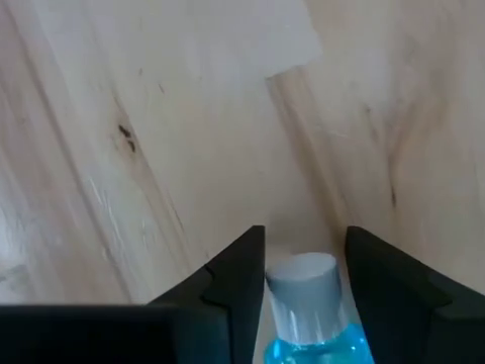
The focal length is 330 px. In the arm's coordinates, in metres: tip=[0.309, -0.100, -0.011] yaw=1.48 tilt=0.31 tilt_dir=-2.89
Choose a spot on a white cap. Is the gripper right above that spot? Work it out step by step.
White cap: pixel (302, 278)
Where the gripper would land: (306, 236)
Gap right in the picture ≈ -0.001 m
Gap up in the picture ≈ -0.009 m
Picture right, in the arm's axes = (cos(yaw), sin(yaw)) = (cos(1.48), sin(1.48)) = (0.091, 0.996)
Picture up, in the arm's axes = (-sin(yaw), cos(yaw)) = (-0.996, 0.091)
Move = gap right × picture right + gap up × picture up = -0.001 × (0.091, 0.996) + (-0.009) × (-0.996, 0.091) = (0.009, -0.002) m
New position = tip + move = (0.309, -0.100) + (0.009, -0.002) = (0.318, -0.102) m
Length of the move = √(0.009² + (-0.002)²) = 0.009 m
Lined up (within 0.02 m)? 0.009 < 0.02, so yes
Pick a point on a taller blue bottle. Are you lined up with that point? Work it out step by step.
Taller blue bottle: pixel (318, 340)
Where the gripper would land: (306, 236)
Gap right in the picture ≈ 0.004 m
Gap up in the picture ≈ -0.029 m
Picture right, in the arm's axes = (cos(yaw), sin(yaw)) = (cos(1.48), sin(1.48)) = (0.091, 0.996)
Picture up, in the arm's axes = (-sin(yaw), cos(yaw)) = (-0.996, 0.091)
Move = gap right × picture right + gap up × picture up = 0.004 × (0.091, 0.996) + (-0.029) × (-0.996, 0.091) = (0.029, 0.001) m
New position = tip + move = (0.309, -0.100) + (0.029, 0.001) = (0.338, -0.099) m
Length of the move = √(0.029² + 0.001²) = 0.029 m
Lined up (within 0.02 m)? 0.029 ≥ 0.02, so no
